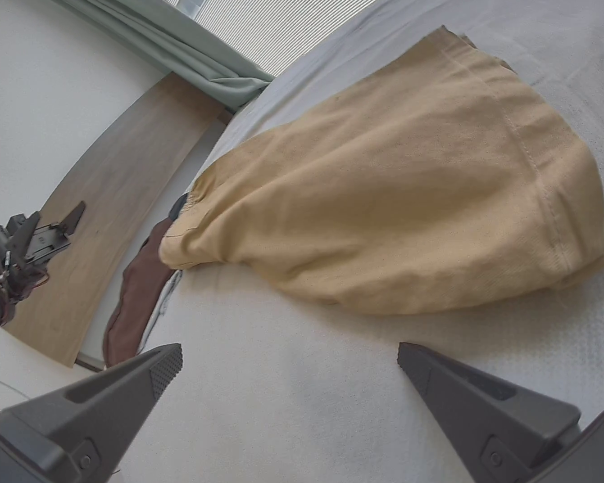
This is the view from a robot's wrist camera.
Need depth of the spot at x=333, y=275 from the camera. Maybe 0.123m.
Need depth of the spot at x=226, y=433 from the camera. Maybe 0.130m.
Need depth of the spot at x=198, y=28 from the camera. Maybe 0.798m.
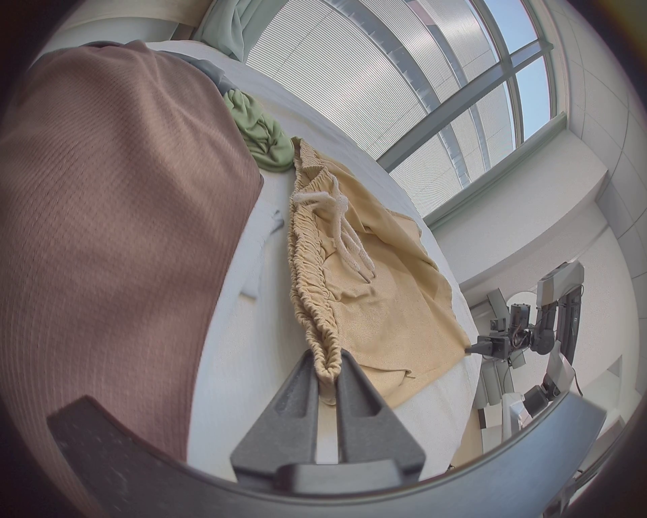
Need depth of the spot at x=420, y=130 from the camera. Maybe 1.102m.
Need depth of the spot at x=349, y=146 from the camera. Maybe 0.694m.
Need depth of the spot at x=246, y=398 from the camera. Maybe 0.069m.
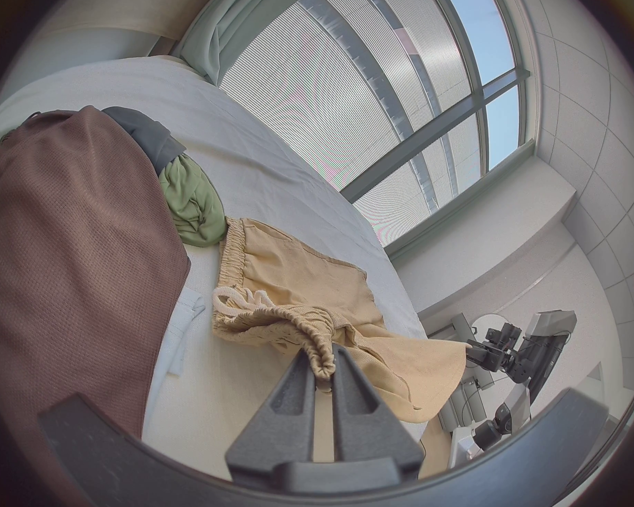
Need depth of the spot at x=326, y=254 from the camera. Maybe 0.486m.
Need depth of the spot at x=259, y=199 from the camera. Maybe 0.377m.
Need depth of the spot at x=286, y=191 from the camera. Maybe 0.517m.
